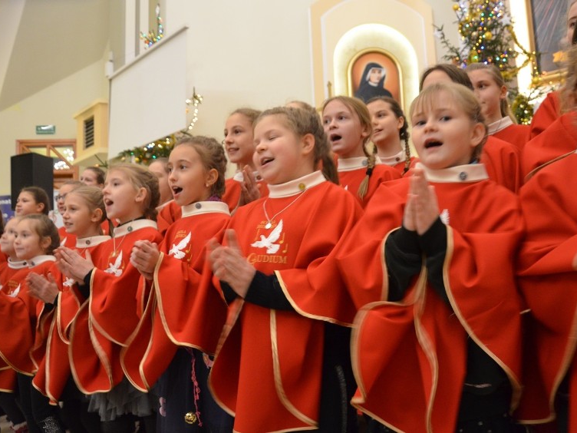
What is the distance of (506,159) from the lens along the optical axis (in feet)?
7.83

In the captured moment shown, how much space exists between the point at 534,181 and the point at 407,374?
695mm

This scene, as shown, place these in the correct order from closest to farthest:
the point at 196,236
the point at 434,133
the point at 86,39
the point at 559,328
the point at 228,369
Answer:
the point at 559,328 < the point at 434,133 < the point at 228,369 < the point at 196,236 < the point at 86,39

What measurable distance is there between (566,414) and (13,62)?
13.6 m

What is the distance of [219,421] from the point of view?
8.00 ft

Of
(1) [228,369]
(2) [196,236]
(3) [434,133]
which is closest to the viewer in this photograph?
(3) [434,133]

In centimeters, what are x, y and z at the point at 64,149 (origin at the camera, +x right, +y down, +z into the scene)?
(-516, -155, 1372)

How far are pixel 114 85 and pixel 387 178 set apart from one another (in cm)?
731

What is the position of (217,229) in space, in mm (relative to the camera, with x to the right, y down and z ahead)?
(-334, 63, 2777)

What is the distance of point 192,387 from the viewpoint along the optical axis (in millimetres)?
2608

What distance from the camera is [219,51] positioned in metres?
9.12

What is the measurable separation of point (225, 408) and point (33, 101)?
42.9ft

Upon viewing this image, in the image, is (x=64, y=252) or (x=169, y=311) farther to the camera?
(x=64, y=252)

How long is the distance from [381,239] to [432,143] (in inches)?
14.9

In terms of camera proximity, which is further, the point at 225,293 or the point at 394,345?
the point at 225,293

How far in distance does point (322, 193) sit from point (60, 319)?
5.81 feet

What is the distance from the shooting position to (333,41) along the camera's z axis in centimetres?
917

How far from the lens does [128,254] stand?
3174 mm

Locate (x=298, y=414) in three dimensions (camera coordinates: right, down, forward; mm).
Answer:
(35, 665, 1970)

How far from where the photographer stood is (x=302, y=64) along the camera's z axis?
915 cm

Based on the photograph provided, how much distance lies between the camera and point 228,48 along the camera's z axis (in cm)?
913

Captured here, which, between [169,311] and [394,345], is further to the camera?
[169,311]

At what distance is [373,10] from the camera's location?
9.12 meters
